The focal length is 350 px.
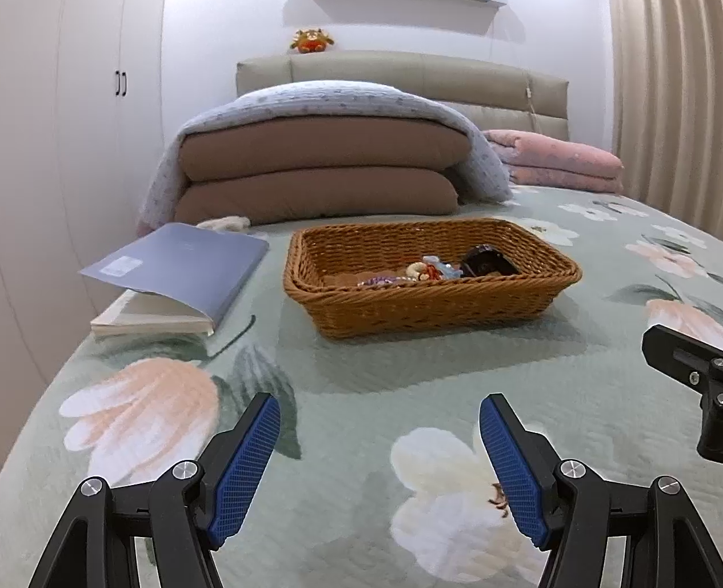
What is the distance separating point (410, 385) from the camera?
26.6cm

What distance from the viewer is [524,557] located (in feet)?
0.432

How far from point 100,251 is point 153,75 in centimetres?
108.7

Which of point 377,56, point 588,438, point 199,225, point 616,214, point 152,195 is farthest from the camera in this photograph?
point 377,56

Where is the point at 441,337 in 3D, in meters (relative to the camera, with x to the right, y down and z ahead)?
(0.075, 0.041, 0.323)

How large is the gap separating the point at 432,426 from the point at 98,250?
4.904 feet

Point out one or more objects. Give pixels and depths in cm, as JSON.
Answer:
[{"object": "pink folded blanket", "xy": [560, 161], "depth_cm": 123.5}, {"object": "wicker basket", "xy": [430, 303], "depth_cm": 30.0}, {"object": "headboard", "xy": [401, 71], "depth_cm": 155.9}, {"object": "flowered bedspread", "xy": [447, 370], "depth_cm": 28.0}, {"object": "blue folder", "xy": [183, 262], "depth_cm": 40.9}]

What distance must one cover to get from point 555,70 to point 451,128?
1.809 meters

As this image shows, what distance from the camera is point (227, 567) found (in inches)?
5.28

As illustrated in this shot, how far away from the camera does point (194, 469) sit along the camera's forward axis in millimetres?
69

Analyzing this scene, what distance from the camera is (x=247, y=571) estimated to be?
133mm

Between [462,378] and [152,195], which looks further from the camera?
[152,195]

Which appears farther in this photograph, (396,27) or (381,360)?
(396,27)

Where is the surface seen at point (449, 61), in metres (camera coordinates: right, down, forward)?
(0.456, -1.268, 1.576)

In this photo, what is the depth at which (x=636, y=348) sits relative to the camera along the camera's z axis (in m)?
0.283

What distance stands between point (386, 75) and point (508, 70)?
0.731 meters

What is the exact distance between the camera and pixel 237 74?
150.1 cm

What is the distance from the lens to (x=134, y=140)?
1.389 meters
